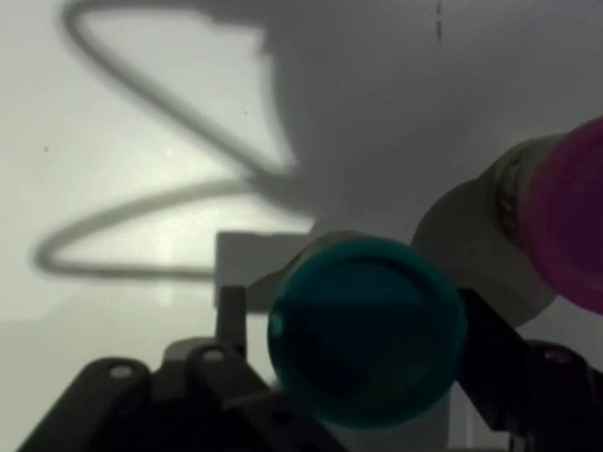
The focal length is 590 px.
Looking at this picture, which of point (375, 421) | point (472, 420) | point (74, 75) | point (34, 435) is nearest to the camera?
point (34, 435)

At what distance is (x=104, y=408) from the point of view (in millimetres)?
100

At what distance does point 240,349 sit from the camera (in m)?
0.129

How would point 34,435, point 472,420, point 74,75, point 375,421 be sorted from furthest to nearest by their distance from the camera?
point 472,420 > point 74,75 > point 375,421 > point 34,435

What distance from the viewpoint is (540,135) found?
0.201m

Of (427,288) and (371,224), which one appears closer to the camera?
(427,288)

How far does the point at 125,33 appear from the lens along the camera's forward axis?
19.1 centimetres

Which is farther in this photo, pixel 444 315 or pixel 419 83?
pixel 419 83

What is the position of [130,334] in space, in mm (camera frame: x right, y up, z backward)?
(-63, -40, -210)

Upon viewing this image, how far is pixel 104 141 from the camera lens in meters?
0.197

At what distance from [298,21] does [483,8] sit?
0.058 m

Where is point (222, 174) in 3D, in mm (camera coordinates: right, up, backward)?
(-27, 18, -200)

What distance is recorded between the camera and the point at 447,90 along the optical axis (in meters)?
0.198

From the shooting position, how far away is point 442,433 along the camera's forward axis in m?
0.220

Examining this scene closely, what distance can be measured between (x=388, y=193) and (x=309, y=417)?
0.391ft

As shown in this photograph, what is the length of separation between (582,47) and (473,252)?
0.237 ft

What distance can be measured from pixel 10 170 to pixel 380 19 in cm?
13.5

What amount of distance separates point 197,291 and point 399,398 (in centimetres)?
8.3

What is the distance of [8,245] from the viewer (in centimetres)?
20.2

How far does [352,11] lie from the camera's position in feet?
0.631

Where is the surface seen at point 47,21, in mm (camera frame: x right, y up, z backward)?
(-84, 68, -189)

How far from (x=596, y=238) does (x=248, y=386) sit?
0.102 meters
